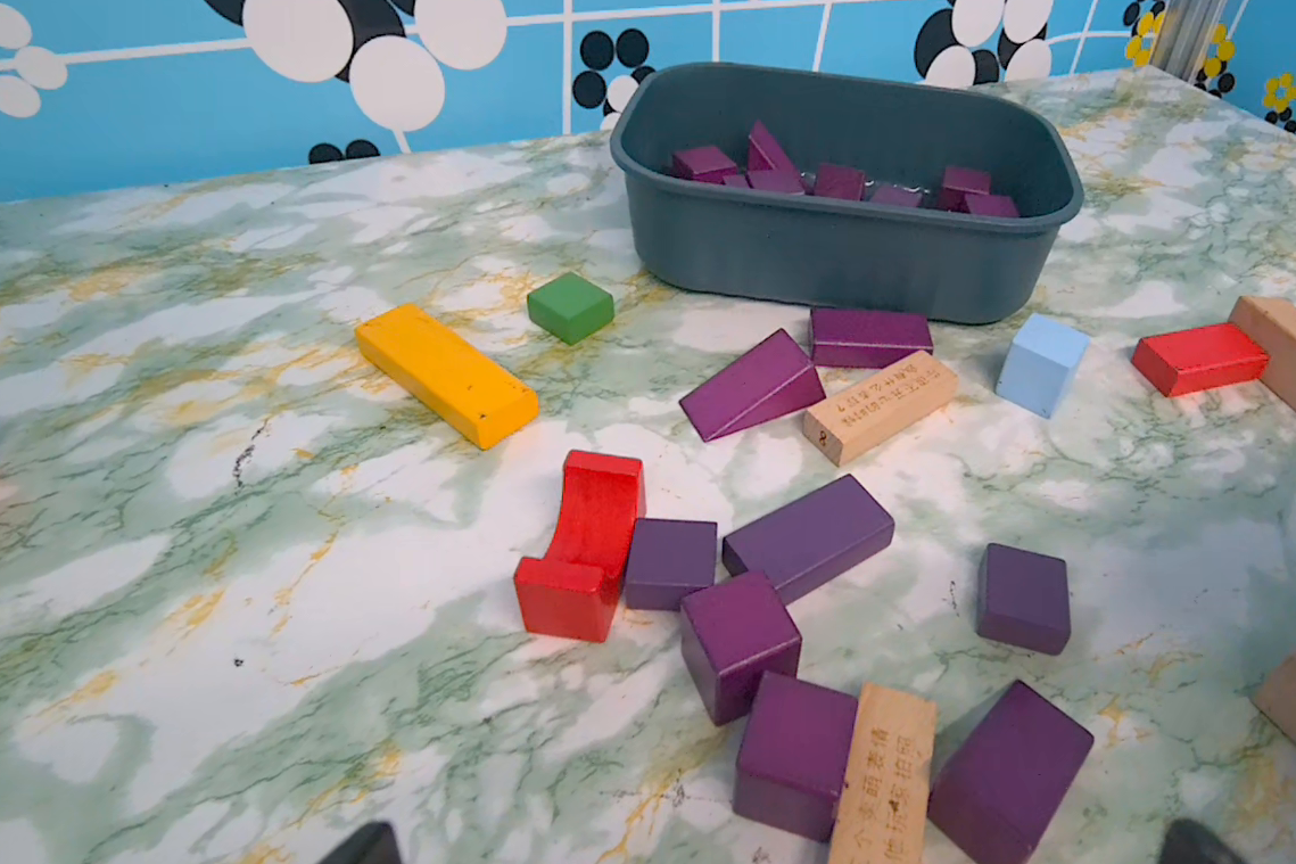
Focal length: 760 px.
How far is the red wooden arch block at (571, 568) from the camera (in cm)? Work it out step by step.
Real span ≈ 6.2 cm
Edges: (556, 636), (598, 454)
Apparent span = √((598 − 556)² + (636 − 454)²) = 187 px
Depth = focal length × real span / apparent span = 760 × 6.2 / 187 = 25.2 cm
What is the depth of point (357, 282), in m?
0.401
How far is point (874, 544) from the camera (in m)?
0.293
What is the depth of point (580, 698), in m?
0.249
